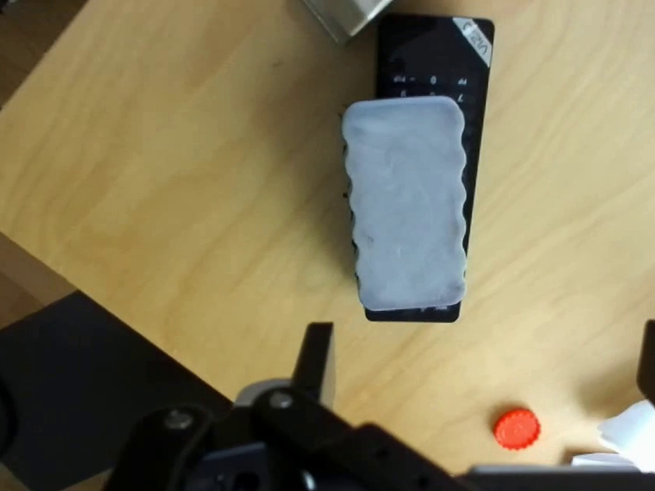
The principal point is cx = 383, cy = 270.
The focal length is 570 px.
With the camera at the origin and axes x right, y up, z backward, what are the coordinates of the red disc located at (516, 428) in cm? (9.1, -10.8, -39.0)
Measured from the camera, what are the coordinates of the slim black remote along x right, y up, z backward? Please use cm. (2.2, 10.0, -25.7)
